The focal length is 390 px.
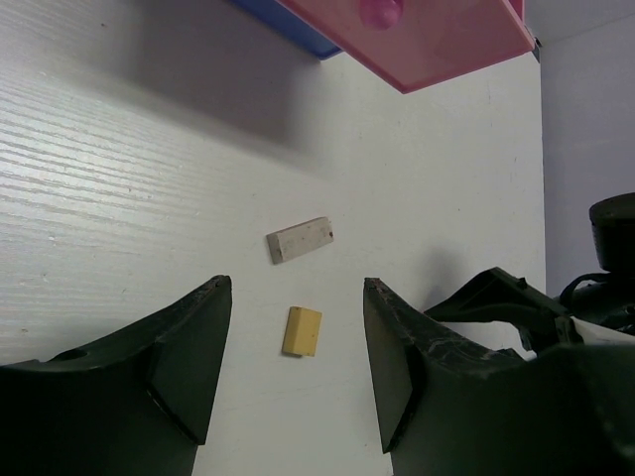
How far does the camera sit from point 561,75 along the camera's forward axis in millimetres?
812

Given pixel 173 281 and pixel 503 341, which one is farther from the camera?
pixel 503 341

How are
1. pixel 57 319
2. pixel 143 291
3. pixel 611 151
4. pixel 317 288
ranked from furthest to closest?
pixel 611 151 > pixel 317 288 > pixel 143 291 > pixel 57 319

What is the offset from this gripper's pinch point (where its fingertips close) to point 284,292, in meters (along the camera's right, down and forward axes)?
(-0.013, 0.019, 0.129)

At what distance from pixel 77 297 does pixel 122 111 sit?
98mm

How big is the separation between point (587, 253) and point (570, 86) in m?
0.350

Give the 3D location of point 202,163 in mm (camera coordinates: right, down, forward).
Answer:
(-65, -48, 237)

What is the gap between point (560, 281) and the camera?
75.1cm

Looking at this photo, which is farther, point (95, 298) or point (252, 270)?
point (252, 270)

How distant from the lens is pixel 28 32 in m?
0.177

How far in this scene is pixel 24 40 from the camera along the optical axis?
6.93 inches

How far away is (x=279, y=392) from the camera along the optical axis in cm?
27.1

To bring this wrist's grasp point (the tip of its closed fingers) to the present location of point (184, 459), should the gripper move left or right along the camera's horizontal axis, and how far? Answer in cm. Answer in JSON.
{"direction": "left", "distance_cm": 2.6}

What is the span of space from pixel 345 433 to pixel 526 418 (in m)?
0.309

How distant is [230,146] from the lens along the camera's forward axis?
0.252 m

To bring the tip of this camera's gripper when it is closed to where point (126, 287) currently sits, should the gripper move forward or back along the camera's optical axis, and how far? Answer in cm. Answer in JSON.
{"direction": "forward", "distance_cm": 5.3}

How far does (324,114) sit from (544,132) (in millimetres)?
706

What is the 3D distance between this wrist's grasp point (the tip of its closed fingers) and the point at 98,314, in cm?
11.1

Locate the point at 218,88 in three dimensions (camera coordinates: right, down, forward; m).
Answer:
(-0.058, -0.098, 0.247)

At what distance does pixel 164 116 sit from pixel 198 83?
0.034 meters

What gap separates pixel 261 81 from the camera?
27.2cm

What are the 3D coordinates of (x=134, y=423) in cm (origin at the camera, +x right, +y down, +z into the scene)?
(-3.2, 3.3, 7.0)

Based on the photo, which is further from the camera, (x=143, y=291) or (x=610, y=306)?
(x=610, y=306)

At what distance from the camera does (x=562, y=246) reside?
0.758m

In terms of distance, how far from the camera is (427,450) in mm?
73

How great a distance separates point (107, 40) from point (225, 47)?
0.247 feet

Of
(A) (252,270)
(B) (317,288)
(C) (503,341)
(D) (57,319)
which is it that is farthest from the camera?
(C) (503,341)
